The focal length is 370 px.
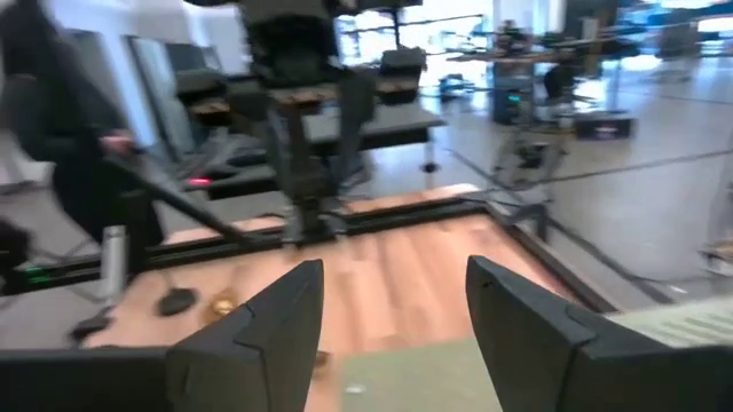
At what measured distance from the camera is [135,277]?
0.71 metres

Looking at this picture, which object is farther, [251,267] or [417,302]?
[251,267]

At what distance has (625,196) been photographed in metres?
2.52

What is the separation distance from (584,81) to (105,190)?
4.58 metres

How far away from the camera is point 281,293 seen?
78 mm

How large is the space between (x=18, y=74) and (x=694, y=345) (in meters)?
0.88

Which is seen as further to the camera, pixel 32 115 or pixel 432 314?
pixel 32 115

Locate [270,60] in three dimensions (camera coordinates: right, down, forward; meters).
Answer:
(-0.068, -0.109, 0.272)

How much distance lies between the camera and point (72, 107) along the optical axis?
0.61 meters

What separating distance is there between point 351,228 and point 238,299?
10.18 inches

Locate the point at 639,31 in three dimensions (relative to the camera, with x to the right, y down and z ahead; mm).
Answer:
(3267, -2085, 4338)

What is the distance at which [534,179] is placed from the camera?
2.63 meters

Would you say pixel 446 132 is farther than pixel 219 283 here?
Yes

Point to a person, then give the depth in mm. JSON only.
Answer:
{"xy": [57, 126], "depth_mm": 614}

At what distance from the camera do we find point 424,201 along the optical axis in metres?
0.84

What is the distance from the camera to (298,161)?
0.70m

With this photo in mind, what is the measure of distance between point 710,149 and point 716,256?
1.82 m

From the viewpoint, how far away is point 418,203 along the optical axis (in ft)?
2.74
